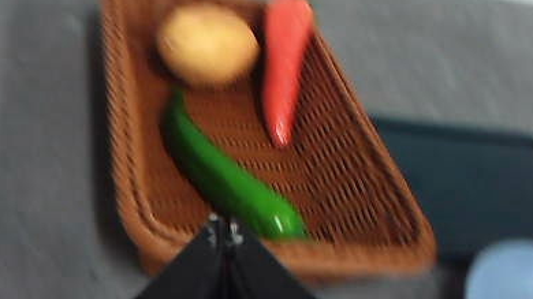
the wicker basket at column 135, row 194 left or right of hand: left
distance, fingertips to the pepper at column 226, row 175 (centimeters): 26.5
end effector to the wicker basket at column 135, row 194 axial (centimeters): 17.4
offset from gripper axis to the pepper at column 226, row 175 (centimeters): right by 0.1, then down by 10.4
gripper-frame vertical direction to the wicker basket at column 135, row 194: down
